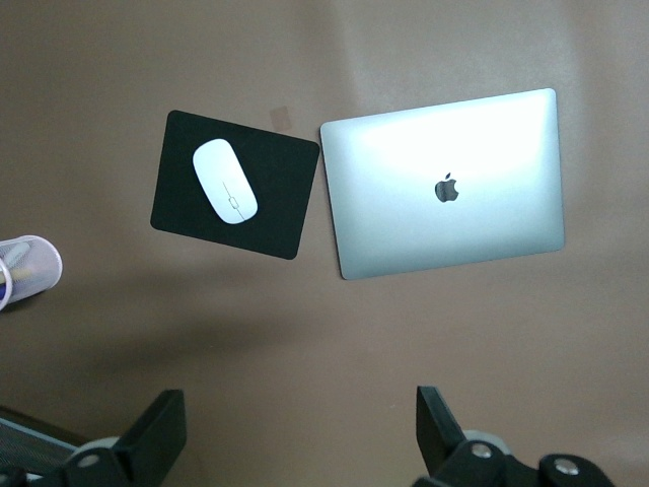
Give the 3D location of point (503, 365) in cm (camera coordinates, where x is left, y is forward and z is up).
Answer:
(-25.1, 55.9, -16.9)

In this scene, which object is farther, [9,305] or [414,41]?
[9,305]

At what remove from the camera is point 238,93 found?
508mm

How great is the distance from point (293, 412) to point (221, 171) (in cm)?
35.9

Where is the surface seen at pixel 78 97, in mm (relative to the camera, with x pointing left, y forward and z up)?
(329, 514, 198)

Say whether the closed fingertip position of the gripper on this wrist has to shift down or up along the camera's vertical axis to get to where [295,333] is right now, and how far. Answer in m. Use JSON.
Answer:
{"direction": "down", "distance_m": 0.059}

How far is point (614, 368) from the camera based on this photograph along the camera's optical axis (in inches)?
21.86

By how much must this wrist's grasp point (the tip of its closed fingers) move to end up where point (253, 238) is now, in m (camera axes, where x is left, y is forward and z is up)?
(0.092, 0.373, 0.074)

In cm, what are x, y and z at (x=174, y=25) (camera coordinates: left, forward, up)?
(19.5, 49.7, 28.3)

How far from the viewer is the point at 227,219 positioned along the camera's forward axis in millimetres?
517

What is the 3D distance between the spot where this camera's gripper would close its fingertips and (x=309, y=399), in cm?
44.0

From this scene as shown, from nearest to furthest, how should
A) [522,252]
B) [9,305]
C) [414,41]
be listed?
1. [414,41]
2. [522,252]
3. [9,305]

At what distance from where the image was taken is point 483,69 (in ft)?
1.629

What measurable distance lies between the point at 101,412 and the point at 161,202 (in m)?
0.334

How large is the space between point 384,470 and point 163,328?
39.1 cm

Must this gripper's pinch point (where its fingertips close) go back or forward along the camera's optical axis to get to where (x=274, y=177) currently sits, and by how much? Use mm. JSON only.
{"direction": "forward", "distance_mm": 358}

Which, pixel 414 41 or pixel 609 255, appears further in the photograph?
pixel 609 255

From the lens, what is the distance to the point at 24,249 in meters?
0.509

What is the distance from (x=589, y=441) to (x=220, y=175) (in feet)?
2.132

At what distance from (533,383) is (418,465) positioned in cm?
21.0

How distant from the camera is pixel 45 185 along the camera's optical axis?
0.534 metres

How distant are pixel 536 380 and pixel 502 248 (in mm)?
205

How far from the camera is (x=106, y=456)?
0.346ft

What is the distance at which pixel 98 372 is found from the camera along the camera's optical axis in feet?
1.890

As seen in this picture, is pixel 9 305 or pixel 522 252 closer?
pixel 522 252

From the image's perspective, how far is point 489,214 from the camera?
0.519 meters

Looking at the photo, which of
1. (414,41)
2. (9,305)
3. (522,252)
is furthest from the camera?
(9,305)
